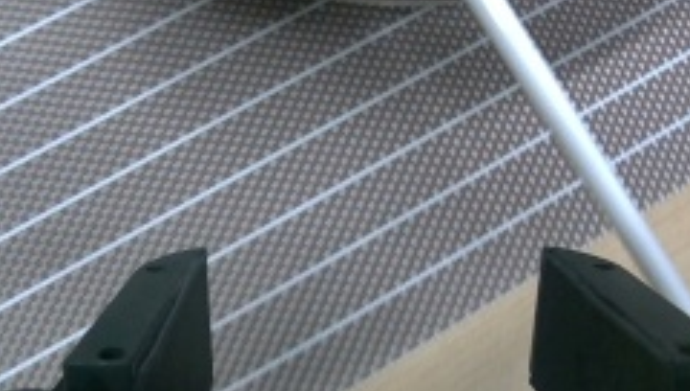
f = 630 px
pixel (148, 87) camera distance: 0.137 m.
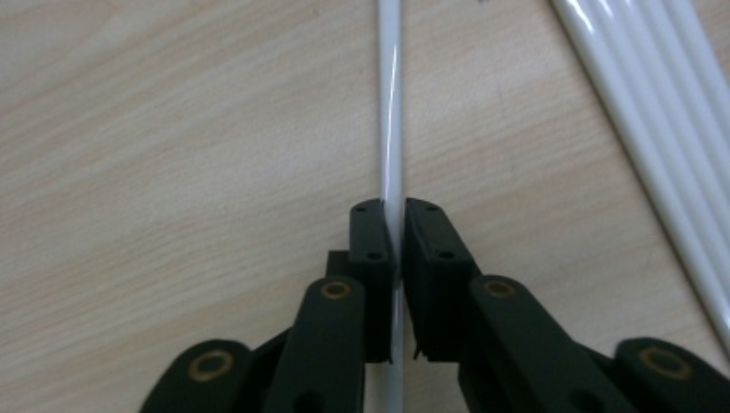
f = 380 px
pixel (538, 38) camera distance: 0.114 m.
